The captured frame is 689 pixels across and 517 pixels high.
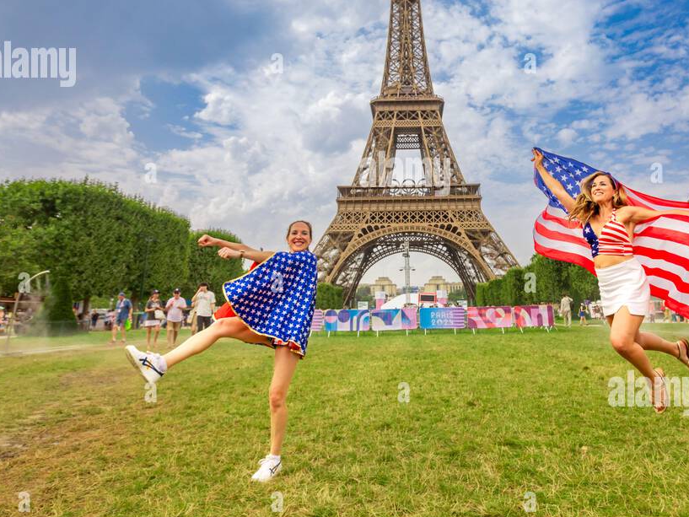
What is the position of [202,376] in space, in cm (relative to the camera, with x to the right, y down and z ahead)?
(-318, 267, 1261)

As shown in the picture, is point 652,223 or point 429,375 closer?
point 652,223

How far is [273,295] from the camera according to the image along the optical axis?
4.67m

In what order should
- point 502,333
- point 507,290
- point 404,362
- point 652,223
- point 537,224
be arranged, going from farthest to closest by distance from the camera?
point 507,290, point 502,333, point 404,362, point 537,224, point 652,223

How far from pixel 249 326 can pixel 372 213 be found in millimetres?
38864

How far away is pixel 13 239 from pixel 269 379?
25.9 m

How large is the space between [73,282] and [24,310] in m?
2.97

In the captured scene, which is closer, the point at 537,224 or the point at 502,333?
the point at 537,224

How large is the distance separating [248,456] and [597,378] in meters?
6.83

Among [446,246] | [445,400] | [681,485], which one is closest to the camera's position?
[681,485]

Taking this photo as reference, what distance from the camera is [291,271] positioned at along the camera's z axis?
4682 mm

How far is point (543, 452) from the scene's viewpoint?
5.16 m

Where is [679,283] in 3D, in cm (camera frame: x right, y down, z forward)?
(339, 26, 487)

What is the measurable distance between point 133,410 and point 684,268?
8.00m

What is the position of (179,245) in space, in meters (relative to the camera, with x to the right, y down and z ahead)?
(-12.95, -1.23, 42.96)

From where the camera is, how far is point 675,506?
366 centimetres

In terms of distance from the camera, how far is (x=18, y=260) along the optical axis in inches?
1255

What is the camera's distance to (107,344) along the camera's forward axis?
76.4 ft

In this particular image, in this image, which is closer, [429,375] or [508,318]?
[429,375]

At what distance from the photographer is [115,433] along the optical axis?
7.18m

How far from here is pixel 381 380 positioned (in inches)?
412

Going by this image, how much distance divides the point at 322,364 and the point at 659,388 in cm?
983

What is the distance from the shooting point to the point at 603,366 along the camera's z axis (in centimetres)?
1088
